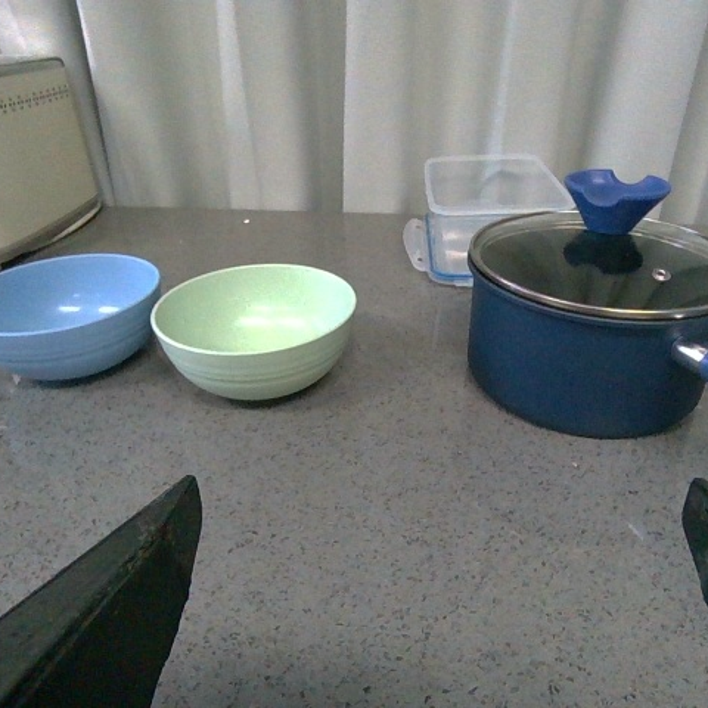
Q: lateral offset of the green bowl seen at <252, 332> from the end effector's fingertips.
10.6 centimetres to the left.
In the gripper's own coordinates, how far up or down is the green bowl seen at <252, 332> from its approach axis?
13.1 centimetres down.
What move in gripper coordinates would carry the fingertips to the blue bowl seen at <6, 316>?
28.1 centimetres to the left / 11.3 centimetres down / 30.4 centimetres forward.
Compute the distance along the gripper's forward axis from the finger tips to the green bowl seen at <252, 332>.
31.3 centimetres.
